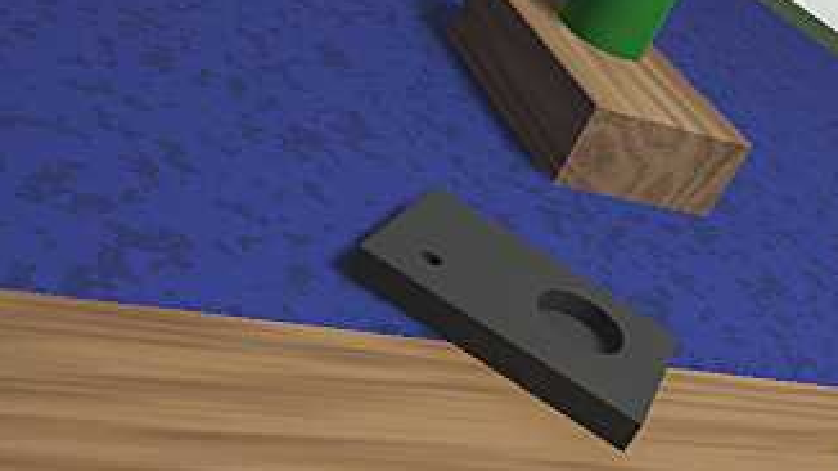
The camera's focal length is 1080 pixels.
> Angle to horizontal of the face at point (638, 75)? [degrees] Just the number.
0
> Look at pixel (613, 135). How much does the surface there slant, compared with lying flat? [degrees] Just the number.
90
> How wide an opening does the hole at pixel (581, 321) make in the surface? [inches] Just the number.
0.9
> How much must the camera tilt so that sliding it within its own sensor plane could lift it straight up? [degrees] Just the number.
28
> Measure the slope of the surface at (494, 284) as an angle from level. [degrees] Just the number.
0
